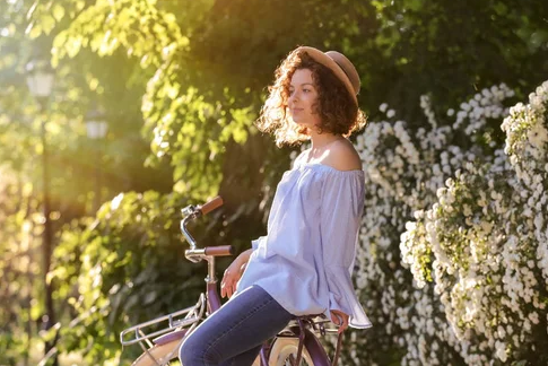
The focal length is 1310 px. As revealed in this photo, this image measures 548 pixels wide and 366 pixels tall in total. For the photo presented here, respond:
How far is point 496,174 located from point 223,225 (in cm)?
313

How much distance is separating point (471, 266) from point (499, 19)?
310 cm

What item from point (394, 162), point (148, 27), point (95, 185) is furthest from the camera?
point (95, 185)

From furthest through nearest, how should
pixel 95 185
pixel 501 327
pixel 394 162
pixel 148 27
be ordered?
pixel 95 185 > pixel 148 27 > pixel 394 162 > pixel 501 327

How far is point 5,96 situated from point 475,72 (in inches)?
567

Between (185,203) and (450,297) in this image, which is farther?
(185,203)

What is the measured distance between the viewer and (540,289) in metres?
7.36

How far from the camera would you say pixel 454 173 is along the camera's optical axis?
8447 millimetres

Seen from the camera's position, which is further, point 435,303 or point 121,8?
point 121,8

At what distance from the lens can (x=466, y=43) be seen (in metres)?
9.68

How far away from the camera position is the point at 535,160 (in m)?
7.23

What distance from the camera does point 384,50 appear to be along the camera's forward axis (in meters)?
10.2

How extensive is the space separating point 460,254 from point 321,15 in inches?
121

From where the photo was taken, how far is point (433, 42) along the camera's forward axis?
32.2 ft

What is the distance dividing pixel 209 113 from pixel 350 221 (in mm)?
5482

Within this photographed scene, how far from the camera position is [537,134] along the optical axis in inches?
280

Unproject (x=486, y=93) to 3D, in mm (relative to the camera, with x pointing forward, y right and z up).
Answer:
(8873, 1444, 611)

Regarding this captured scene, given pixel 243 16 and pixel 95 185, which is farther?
pixel 95 185

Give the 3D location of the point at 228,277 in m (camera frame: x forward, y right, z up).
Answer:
(5.35, -0.18, -0.39)

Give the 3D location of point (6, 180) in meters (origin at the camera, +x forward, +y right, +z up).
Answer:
(28.36, -5.79, 0.06)

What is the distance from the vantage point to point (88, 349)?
36.0 ft

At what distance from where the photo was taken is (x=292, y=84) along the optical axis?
5.13 m

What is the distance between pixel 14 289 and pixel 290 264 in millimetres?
24183
